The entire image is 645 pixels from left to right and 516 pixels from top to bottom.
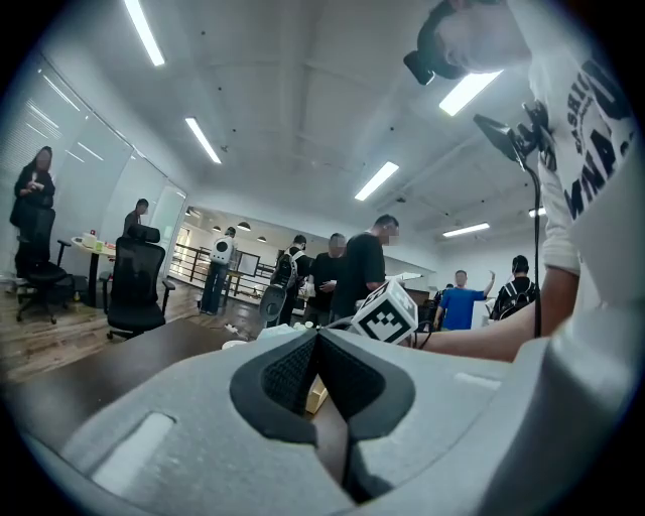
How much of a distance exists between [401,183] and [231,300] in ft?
16.219

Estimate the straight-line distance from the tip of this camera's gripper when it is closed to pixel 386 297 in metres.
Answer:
0.104

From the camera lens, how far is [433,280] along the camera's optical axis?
4.597m

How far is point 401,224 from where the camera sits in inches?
174.87

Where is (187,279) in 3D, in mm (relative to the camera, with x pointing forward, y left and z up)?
(3434, 3681, -663)

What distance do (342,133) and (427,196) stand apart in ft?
7.895

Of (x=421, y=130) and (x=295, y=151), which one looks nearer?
(x=421, y=130)

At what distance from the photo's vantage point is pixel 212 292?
227.2 centimetres

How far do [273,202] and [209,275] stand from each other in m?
2.423

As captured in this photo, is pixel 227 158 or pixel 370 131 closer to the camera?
pixel 370 131

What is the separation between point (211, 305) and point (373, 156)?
4.137 meters

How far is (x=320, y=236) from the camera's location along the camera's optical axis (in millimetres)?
3958

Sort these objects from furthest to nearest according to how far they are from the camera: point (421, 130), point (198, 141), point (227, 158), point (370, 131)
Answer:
point (227, 158) → point (198, 141) → point (370, 131) → point (421, 130)

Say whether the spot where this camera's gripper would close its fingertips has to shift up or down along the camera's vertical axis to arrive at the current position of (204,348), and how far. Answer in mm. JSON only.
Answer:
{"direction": "down", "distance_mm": 330}

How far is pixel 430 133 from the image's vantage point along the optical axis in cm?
171.8

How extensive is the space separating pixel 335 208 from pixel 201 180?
3969 mm

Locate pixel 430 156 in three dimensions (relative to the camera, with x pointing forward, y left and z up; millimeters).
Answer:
(2120, -2009, 1809)

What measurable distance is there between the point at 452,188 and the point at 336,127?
106.59 inches

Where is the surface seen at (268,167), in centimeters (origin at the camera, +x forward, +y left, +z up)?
(367.1, 139.7, 238.8)

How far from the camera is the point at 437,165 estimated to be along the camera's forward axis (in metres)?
2.184

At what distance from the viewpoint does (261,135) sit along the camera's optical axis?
267.4 cm

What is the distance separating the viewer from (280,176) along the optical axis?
3.833m

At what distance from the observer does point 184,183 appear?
9.606 feet

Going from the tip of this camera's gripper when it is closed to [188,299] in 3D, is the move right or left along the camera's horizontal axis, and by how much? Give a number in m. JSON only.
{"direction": "left", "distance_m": 2.647}

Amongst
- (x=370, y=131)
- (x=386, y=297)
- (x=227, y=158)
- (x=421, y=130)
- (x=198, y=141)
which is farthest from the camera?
(x=227, y=158)

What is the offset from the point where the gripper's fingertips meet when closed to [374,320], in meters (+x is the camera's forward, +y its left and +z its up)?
(0.075, -0.063, -0.032)

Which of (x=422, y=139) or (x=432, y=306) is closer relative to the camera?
(x=422, y=139)
